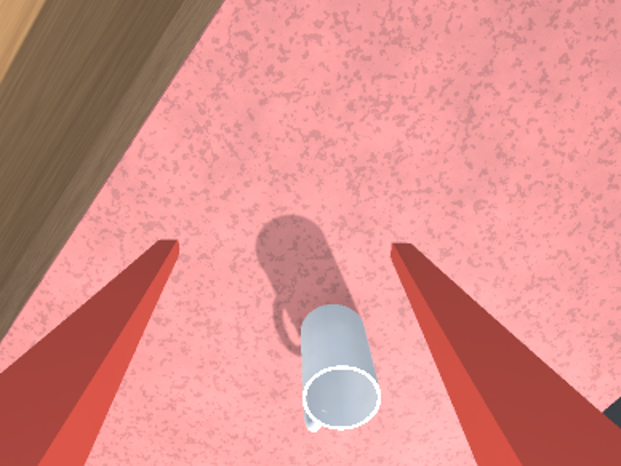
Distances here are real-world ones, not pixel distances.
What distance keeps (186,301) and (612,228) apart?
0.449 metres

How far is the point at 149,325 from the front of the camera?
524 mm

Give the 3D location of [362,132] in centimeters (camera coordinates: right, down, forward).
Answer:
(4.9, -9.9, 44.3)

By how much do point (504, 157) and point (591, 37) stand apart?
12.8 cm

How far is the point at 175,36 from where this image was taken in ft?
3.914

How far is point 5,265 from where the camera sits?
1.311m

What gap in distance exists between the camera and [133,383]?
555mm

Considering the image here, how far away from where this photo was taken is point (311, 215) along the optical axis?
1.563 feet

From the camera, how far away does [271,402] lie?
0.572m

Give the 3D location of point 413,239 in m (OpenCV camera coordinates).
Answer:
(0.105, 0.004, 0.492)

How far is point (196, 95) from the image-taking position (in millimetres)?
421

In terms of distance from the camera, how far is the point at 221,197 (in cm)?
46.5
